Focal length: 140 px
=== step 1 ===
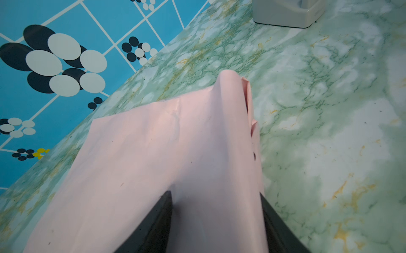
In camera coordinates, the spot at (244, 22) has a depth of 31.1 cm.
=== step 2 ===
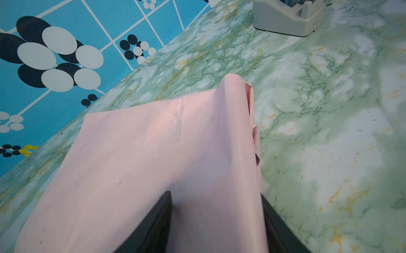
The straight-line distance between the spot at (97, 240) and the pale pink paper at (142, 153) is 6.0 cm.
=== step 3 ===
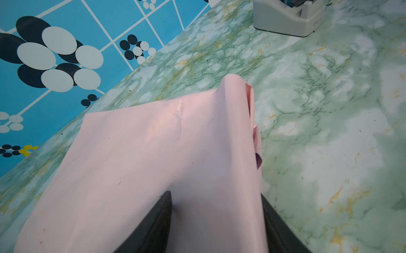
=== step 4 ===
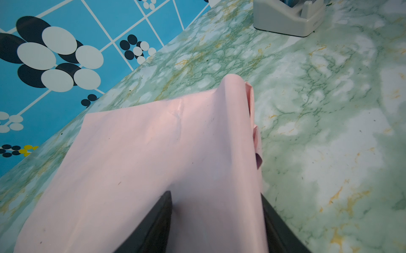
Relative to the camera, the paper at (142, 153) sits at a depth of 12.5 cm.
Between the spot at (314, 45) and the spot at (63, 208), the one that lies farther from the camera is the spot at (314, 45).
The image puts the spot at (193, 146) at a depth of 11.1 cm.
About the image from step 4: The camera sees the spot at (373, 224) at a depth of 10.8 cm.
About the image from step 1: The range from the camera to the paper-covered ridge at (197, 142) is 10.7 cm.
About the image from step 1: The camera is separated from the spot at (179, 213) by 8.9 cm.
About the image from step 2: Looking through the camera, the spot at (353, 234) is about 11.0 cm away.
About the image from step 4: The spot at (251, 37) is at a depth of 28.7 cm.
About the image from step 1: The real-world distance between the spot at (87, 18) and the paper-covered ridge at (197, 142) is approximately 44.0 cm.
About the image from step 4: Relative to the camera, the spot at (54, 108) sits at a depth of 37.8 cm.
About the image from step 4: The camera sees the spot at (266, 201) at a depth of 8.2 cm.
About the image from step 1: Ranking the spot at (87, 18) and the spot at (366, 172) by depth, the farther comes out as the spot at (87, 18).
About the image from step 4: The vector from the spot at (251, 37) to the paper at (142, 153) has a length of 27.9 cm.
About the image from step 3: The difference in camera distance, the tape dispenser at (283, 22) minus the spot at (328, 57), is 4.4 cm.
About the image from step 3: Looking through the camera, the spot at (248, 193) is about 7.1 cm away.
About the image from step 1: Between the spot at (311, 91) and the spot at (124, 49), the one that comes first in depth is the spot at (311, 91).
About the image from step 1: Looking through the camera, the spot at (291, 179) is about 13.8 cm away.
